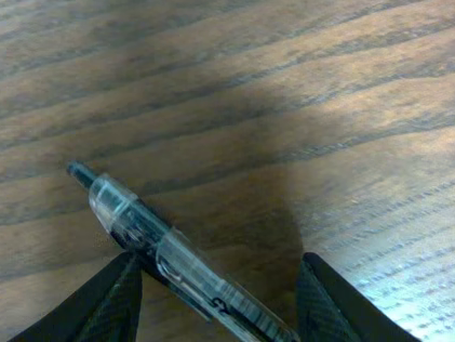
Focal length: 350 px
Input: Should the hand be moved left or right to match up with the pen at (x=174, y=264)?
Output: Left
